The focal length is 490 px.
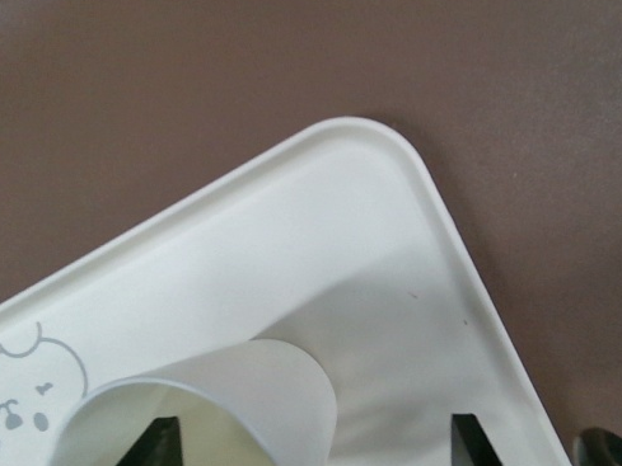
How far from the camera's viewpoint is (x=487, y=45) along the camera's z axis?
0.605ft

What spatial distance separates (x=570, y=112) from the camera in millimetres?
177

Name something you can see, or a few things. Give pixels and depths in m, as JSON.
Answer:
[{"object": "cup", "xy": [256, 412], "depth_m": 0.137}, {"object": "tray", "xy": [358, 220], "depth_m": 0.199}]

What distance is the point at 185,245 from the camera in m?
0.221

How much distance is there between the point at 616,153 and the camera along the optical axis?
17.3 centimetres

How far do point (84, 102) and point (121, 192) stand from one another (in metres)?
0.045

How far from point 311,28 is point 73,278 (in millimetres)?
154

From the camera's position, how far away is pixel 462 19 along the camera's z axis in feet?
0.612

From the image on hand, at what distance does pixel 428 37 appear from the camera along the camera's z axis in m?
0.191

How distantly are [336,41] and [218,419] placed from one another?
0.162 metres

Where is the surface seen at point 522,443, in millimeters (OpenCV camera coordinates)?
(83, 83, 184)

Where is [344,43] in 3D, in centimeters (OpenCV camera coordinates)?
(1.4, -7.7, 20.0)

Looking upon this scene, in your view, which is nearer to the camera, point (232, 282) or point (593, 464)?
point (593, 464)

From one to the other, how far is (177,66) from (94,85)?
4.2 cm

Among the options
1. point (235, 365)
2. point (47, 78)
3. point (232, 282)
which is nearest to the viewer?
point (235, 365)

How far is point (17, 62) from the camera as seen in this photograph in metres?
0.244

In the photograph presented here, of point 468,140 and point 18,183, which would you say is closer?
point 468,140

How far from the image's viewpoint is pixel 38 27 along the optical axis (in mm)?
240
